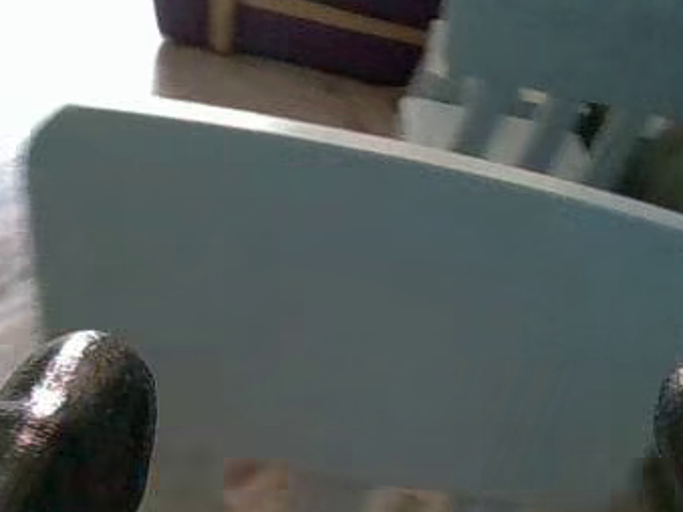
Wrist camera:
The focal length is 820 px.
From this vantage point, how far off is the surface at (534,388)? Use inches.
Roughly 16.8 inches.
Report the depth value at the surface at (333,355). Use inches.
Roughly 16.4 inches.
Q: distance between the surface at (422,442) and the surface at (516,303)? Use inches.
Roughly 3.8 inches.
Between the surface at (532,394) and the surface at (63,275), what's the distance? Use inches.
Roughly 9.7 inches.
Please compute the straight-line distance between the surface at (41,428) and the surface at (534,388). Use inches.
Roughly 15.0 inches.
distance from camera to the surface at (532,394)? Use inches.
Roughly 16.9 inches.
